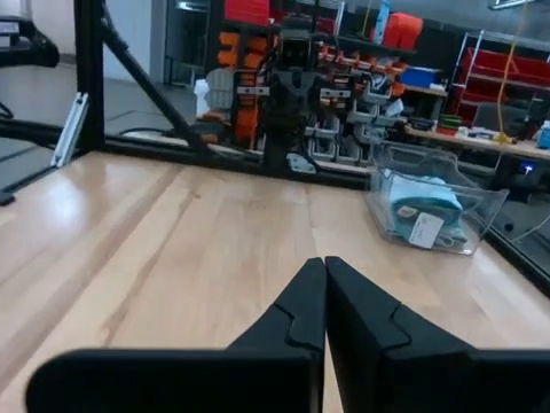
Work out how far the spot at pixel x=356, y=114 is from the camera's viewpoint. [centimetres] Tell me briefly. 239cm, roughly.
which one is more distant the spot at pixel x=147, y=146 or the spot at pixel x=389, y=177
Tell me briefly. Farther: the spot at pixel x=147, y=146
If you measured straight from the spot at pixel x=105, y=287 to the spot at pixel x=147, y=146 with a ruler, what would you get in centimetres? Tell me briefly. Straight line: 46cm.
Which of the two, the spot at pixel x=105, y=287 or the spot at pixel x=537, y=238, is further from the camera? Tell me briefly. the spot at pixel x=537, y=238
